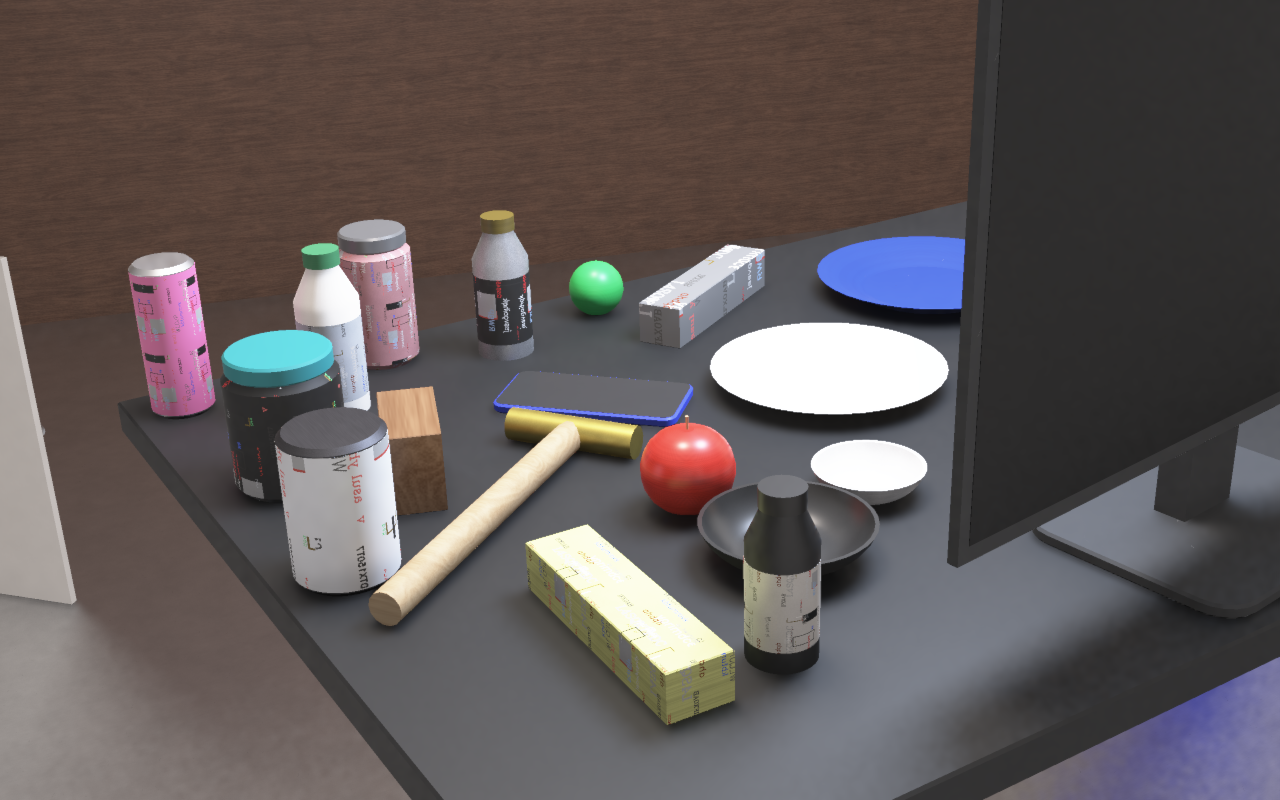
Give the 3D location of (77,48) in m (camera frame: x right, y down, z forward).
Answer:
(-1.429, -0.893, 3.972)

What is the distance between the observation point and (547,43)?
429.5 centimetres

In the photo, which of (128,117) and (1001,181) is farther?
(128,117)

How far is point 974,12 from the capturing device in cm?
460.5

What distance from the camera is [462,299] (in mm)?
4281

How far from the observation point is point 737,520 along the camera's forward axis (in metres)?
1.109

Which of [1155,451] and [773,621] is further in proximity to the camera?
[1155,451]

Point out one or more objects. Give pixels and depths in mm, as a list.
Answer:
- phone (597, 397): 1323 mm

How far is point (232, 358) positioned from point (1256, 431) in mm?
798

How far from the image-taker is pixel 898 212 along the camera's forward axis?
15.717 ft

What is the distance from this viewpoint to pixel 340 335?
1288 mm

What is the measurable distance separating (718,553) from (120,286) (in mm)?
3530

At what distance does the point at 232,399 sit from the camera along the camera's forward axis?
115.0 centimetres

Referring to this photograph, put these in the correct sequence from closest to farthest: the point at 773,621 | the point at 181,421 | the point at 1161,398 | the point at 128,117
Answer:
1. the point at 773,621
2. the point at 1161,398
3. the point at 181,421
4. the point at 128,117

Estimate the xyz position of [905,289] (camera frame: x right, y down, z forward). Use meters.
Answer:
(0.264, -0.110, 1.554)

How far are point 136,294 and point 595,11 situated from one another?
3181mm

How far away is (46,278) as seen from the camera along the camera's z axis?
4171 millimetres

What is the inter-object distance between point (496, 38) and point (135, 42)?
3.076 feet
